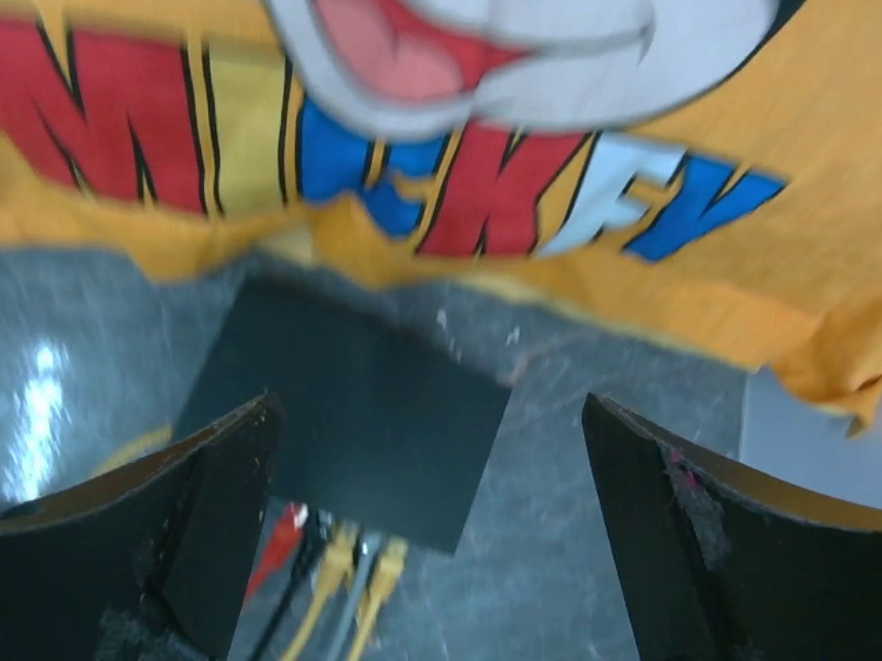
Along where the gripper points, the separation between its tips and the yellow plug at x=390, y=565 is 12 mm.
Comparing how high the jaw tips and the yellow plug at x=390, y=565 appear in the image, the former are higher.
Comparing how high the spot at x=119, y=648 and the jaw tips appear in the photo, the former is lower.
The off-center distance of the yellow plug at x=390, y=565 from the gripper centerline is 24 mm to the left.
